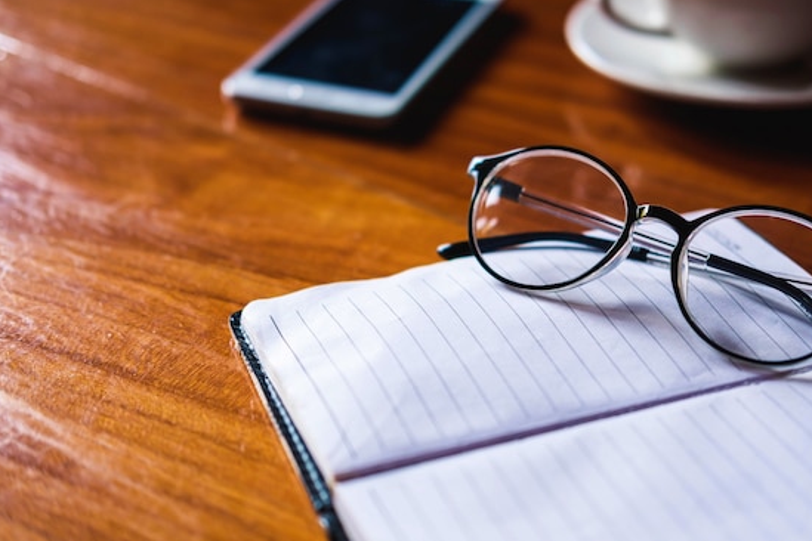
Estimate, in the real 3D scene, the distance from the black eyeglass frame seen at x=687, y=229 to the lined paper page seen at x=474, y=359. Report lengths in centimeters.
7.9 centimeters
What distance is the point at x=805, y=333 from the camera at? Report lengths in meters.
0.425 meters
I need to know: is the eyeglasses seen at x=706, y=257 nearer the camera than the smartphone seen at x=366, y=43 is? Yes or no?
yes
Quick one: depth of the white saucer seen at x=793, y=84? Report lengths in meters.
0.555 meters
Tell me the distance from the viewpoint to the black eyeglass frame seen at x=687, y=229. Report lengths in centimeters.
43.8 centimeters
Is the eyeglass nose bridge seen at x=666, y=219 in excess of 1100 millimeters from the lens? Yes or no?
no
